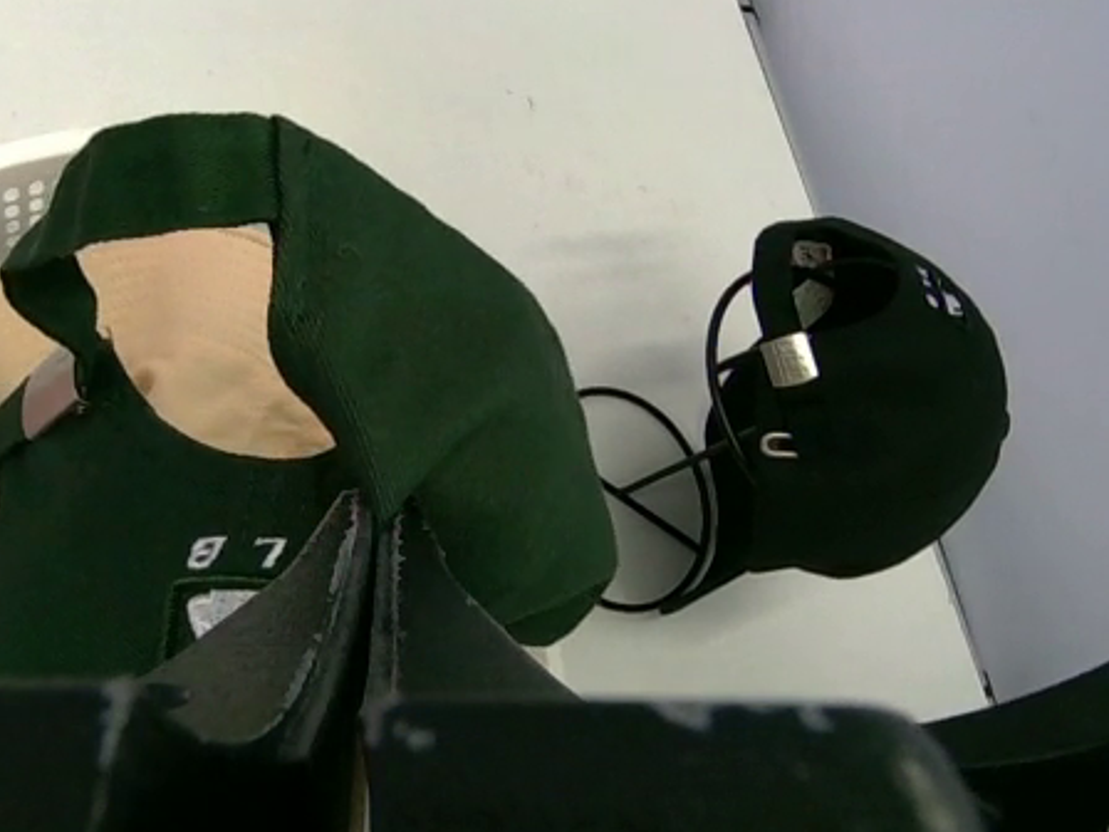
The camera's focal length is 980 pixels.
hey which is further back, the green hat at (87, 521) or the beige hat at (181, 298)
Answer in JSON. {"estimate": "beige hat"}
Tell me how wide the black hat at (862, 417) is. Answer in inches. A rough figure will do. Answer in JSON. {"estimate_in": 5}
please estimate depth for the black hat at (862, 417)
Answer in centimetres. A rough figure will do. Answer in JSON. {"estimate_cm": 41}
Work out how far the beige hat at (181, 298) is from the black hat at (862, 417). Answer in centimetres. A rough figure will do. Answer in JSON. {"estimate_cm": 30}
